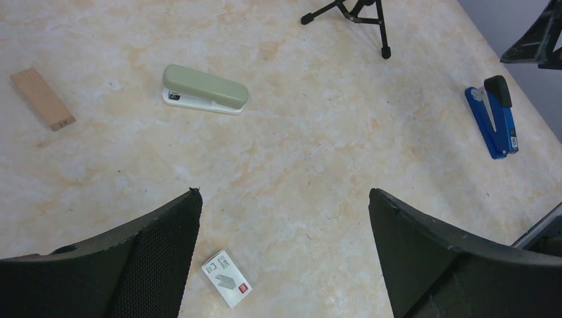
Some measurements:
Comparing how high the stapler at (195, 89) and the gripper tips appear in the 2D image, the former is higher.
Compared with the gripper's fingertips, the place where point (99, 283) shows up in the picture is lower.
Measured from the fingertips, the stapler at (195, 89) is 24.8 centimetres away.
